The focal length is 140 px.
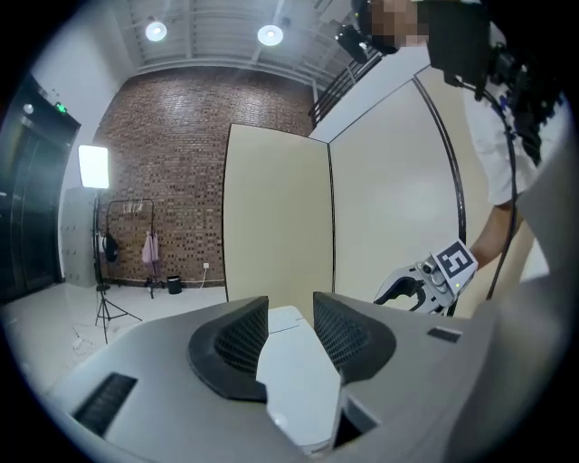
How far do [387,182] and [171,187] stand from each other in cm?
292.7

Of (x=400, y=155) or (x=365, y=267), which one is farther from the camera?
(x=365, y=267)

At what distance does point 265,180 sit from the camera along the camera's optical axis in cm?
95.5

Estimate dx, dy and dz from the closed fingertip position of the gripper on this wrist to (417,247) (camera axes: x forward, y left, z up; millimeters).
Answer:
(424, -613, -45)

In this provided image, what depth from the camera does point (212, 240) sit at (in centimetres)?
213.4

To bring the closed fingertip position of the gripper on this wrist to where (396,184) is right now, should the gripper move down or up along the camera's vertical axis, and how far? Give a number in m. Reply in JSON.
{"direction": "up", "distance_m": 0.292}

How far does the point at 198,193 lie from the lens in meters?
2.058

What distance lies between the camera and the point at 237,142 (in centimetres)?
87.8

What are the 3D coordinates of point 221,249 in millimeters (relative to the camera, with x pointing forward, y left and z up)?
(2187, 1213, -372)

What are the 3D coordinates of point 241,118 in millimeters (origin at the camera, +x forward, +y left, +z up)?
(2314, 1057, 2265)

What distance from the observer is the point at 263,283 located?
0.934 meters

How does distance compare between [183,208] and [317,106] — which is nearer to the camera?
[183,208]

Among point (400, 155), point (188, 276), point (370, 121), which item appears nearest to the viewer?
point (400, 155)

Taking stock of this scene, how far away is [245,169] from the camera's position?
90.3 cm

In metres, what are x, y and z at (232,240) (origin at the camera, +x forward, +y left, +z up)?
(0.865, 0.397, -0.089)

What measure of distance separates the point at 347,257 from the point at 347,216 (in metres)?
0.318

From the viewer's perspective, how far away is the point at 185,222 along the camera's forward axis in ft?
6.456

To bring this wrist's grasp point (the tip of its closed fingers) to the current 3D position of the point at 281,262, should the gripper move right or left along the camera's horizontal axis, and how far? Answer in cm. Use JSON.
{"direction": "left", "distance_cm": 8.2}

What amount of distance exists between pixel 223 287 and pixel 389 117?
291.5cm

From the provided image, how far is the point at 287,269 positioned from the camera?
39.50 inches

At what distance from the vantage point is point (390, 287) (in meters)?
0.222

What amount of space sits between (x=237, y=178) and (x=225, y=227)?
0.345 meters

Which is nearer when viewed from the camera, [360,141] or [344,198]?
[360,141]

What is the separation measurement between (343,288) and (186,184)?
2.730m

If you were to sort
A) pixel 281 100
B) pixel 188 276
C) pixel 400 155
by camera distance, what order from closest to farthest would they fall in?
pixel 400 155 < pixel 188 276 < pixel 281 100

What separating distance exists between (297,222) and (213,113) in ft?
9.928

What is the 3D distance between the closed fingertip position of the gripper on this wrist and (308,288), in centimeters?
106.6
